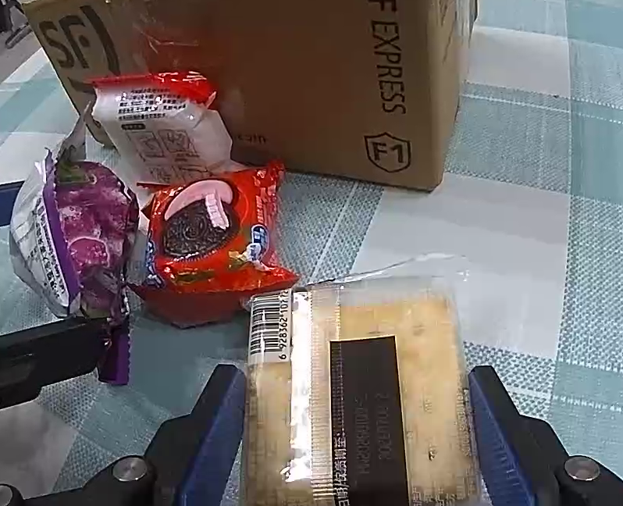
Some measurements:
In this photo, does the spot at 502,190 lie less than 100 millimeters from the point the shot was taken from? Answer yes or no. No.
The spot at 483,14 closer than the spot at 456,187? Answer yes or no. No.
How far is the spot at 172,465 from me, looking through this camera? 80 millimeters.
How far from the camera would you say the spot at 530,269 is? 168 millimeters.
What's the camera depth reading for the spot at 485,404? 96 millimeters.
